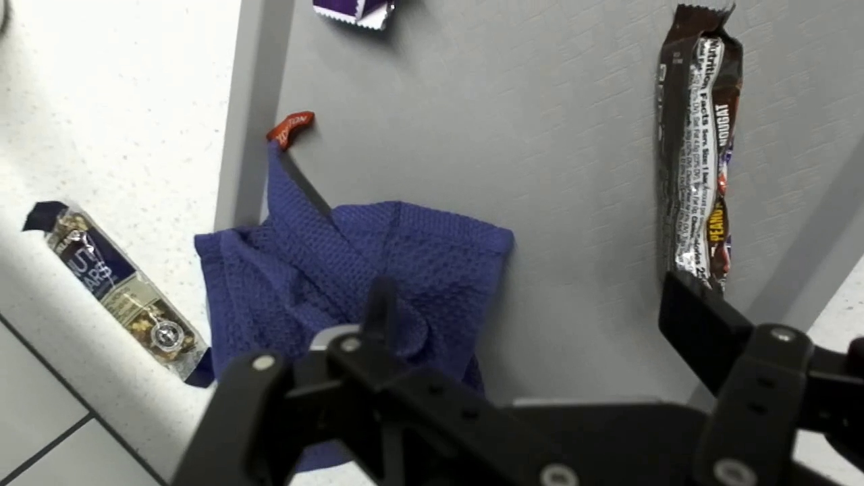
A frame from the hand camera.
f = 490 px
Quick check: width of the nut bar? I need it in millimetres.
About 33 mm

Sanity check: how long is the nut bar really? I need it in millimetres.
About 144 mm

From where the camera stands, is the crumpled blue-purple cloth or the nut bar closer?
The crumpled blue-purple cloth

